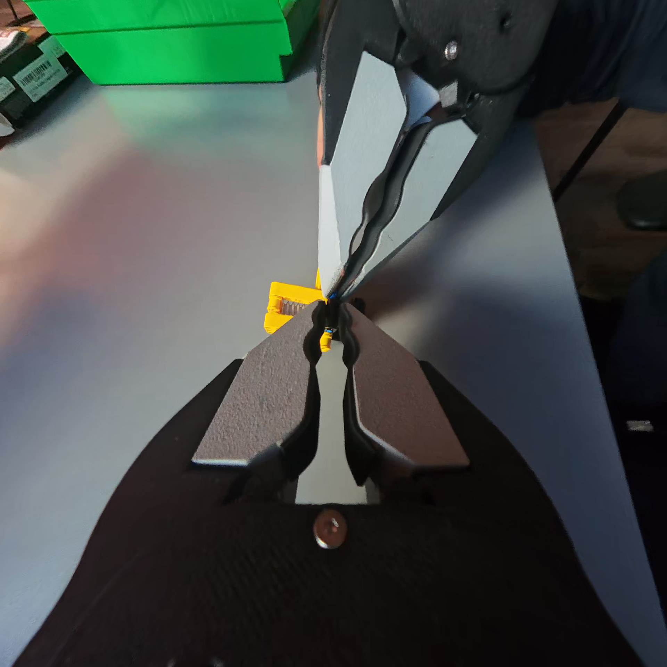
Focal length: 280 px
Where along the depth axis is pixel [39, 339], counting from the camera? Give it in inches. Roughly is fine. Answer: 8
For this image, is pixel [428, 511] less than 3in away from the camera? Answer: yes
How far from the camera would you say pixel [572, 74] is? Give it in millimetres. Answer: 229
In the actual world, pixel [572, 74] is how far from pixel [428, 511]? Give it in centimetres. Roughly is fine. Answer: 35
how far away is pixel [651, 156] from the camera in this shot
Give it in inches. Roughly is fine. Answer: 47
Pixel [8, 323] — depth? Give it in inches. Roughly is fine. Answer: 9
